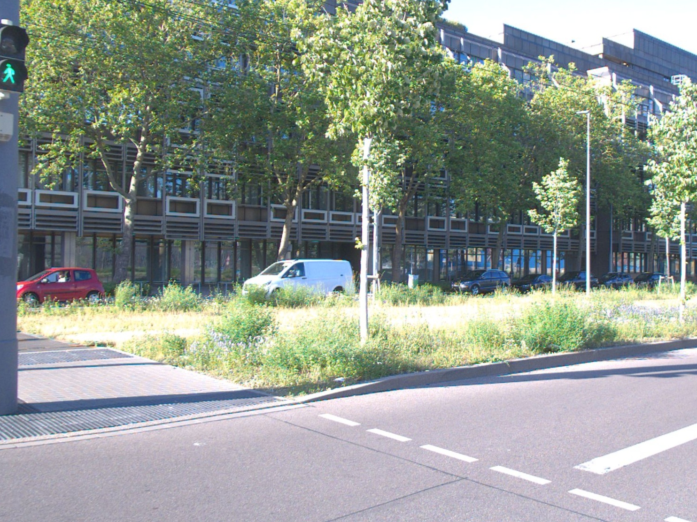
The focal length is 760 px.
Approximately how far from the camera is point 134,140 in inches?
1595

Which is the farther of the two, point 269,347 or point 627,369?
point 627,369

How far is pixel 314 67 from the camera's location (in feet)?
37.1

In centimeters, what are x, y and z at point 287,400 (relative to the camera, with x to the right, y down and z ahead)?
(-62, 135, 773)

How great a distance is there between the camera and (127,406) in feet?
24.0

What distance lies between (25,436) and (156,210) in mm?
42520

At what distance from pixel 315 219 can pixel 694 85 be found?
38318 mm

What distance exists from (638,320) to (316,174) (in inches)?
1366

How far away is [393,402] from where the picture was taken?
7952 mm

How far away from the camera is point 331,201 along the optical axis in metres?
56.3

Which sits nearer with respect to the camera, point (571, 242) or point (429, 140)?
point (429, 140)

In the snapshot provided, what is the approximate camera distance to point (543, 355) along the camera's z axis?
10947 millimetres

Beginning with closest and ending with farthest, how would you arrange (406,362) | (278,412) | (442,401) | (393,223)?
(278,412) → (442,401) → (406,362) → (393,223)

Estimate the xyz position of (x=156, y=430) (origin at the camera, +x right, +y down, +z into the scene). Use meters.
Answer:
(-1.61, 1.35, 6.48)

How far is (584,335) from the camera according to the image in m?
12.3

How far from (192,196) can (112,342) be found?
38.1 m

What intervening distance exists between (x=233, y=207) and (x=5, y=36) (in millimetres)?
43370

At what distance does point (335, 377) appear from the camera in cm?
893

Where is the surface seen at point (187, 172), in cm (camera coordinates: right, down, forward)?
(-997, -522, 4766)

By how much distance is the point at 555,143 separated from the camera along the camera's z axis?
54269 mm

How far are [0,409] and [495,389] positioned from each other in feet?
17.3

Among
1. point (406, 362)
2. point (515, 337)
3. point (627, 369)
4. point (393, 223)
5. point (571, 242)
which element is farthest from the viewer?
point (571, 242)

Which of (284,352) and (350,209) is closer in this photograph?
(284,352)
